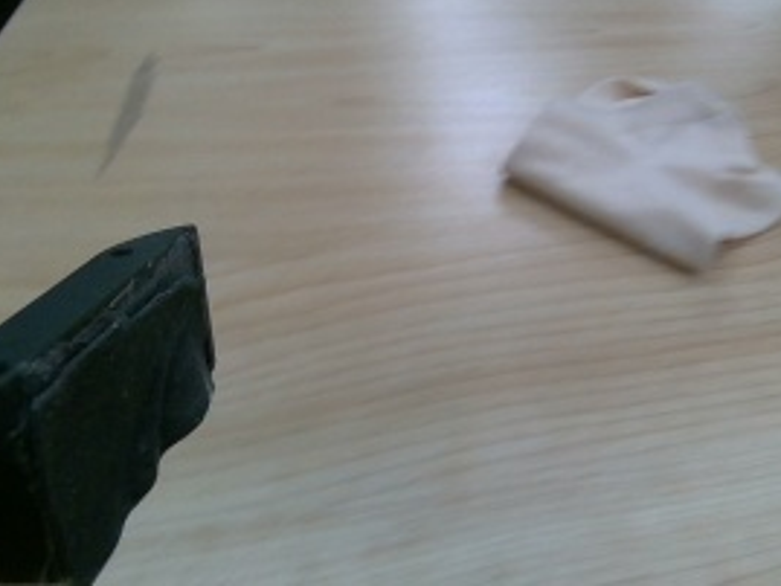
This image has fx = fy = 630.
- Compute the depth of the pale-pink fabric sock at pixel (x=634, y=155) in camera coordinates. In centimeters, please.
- The depth is 23.9 centimeters.
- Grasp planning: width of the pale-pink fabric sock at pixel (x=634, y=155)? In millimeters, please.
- I'd say 93 millimeters.
